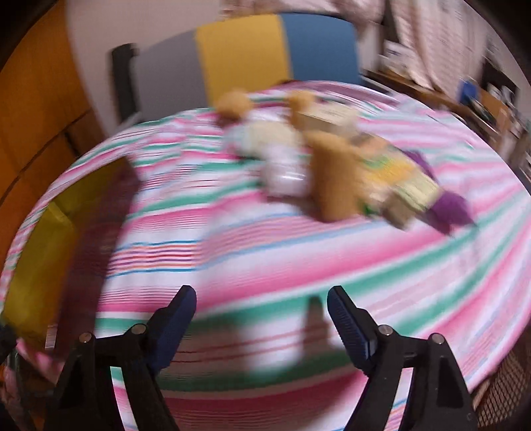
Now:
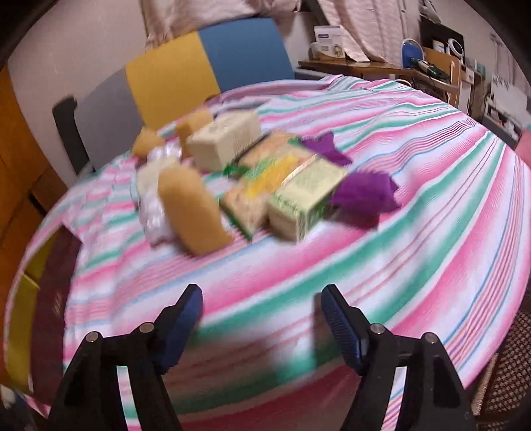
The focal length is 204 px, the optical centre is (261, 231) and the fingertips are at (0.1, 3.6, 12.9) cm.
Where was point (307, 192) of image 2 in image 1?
[421, 193]
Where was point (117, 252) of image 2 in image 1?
[211, 197]
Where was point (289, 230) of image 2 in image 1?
[400, 217]
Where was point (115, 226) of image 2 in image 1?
[205, 172]
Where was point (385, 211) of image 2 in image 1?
[460, 224]
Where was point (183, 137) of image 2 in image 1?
[294, 110]
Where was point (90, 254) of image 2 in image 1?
[164, 194]
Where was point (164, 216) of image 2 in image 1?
[302, 175]
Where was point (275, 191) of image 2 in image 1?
[398, 184]
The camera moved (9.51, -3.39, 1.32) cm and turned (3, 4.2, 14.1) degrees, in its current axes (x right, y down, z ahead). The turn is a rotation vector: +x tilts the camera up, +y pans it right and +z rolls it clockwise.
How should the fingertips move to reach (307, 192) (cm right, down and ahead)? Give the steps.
In image 1: (421, 193)
Lens distortion: too large to triangulate
Depth ~ 14.8 cm
Right of the camera ~ 3.5 cm
Down from the camera ~ -2.9 cm
From the fingertips = (right, down, depth) - fingertips = (3.5, -2.9, 14.8) - (0.1, 3.6, 12.9) = (3.4, -6.5, 1.9) cm
If I closed now, would that point be between the fingertips? no
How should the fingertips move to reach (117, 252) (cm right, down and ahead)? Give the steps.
In image 1: (211, 197)
Lens distortion: too large to triangulate
Depth ~ 19.8 cm
Right of the camera ~ -17.1 cm
Down from the camera ~ 2.5 cm
From the fingertips = (right, down, depth) - fingertips = (-17.1, 2.5, 19.8) - (0.1, 3.6, 12.9) = (-17.2, -1.1, 6.9) cm
If I closed now, would that point be between the fingertips? no
